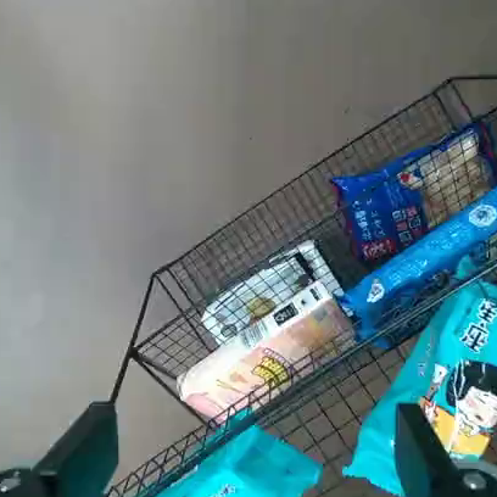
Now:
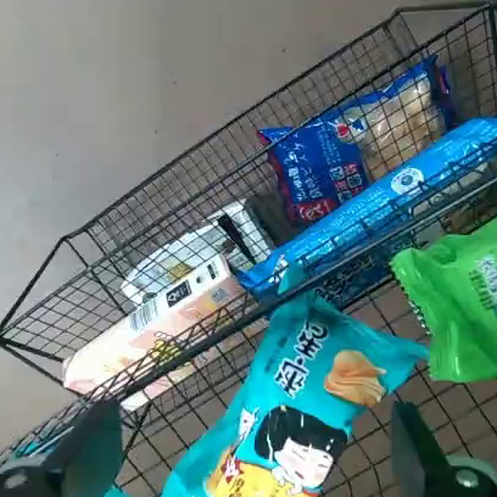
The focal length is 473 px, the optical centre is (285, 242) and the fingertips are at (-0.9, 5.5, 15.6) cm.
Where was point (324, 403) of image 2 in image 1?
out of view
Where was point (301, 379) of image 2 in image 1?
[484, 338]
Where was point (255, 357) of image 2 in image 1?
[444, 324]
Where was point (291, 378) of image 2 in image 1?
[477, 337]
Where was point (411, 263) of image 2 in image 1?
out of view
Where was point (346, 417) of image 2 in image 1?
out of view
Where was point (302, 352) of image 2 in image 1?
[483, 318]
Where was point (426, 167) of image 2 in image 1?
out of view
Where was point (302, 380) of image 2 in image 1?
[485, 339]
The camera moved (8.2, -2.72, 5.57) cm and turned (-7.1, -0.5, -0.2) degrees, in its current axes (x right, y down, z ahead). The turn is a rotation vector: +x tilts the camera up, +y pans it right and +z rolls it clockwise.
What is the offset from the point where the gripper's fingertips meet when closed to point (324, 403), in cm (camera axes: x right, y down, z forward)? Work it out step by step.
Same point in image 1: out of view, so can't triangulate
Depth by eye ~ 15.1 cm
Right of the camera = (x - centre x) * depth / focal length = (324 - 285) * 15.1 / 473 = 1.2 cm
Down from the camera = (y - centre y) * depth / focal length = (403 - 242) * 15.1 / 473 = 5.1 cm
From the fingertips = (right, down, depth) - fingertips = (1.2, 5.1, 15.1) - (-0.9, 5.5, 15.6) = (2.1, -0.4, -0.5) cm
Would closing now pinch that exact spot? maybe
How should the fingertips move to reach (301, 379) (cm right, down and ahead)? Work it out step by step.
Same point in image 1: (484, 338)
Lens distortion: small
With the camera's turn undone = (484, 338) rotated by (7.1, 0.5, 0.2) degrees = (485, 279)
Shift in x = 485 - 301 = 184 px
Pixels from centre = 485 - 285 = 200 px
Depth = (focal length * move right - pixels from centre * move ahead) / shift = (473 * 8.2 - 200 * 5.57) / 184 = (3878.6 - 1114) / 184 = 2764.6 / 184 = 15.0 cm
Right of the camera = (x - centre x) * depth / focal length = (301 - 285) * 15.0 / 473 = 0.5 cm
Down from the camera = (y - centre y) * depth / focal length = (379 - 242) * 15.0 / 473 = 4.3 cm
From the fingertips = (right, down, depth) - fingertips = (0.5, 4.3, 15.0) - (-0.9, 5.5, 15.6) = (1.4, -1.2, -0.6) cm
Would closing now pinch that exact spot? maybe
